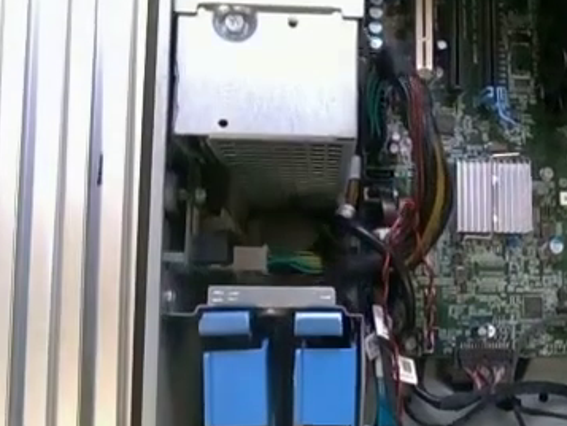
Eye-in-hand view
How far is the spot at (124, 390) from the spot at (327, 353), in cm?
18.7
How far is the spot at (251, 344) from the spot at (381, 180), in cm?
16.5
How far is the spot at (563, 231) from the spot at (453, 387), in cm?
11.1
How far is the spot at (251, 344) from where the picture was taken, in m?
0.218
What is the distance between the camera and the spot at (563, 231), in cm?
35.2
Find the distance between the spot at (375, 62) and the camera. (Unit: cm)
32.2
